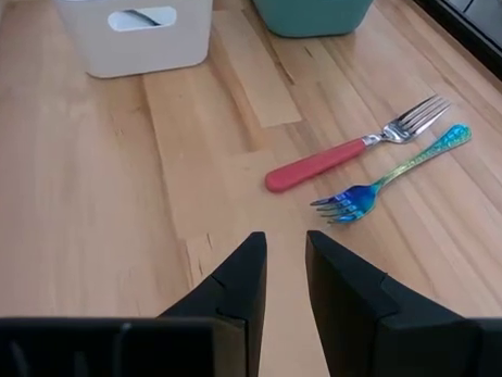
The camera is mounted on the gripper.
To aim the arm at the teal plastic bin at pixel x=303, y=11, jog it 0.04 meters right and 0.10 meters up.
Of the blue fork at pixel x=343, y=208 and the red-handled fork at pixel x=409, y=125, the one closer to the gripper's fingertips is the blue fork.
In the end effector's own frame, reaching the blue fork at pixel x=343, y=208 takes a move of 0.06 meters right, 0.06 meters down and 0.15 meters forward.
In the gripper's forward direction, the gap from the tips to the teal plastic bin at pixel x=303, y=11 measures 0.32 meters.
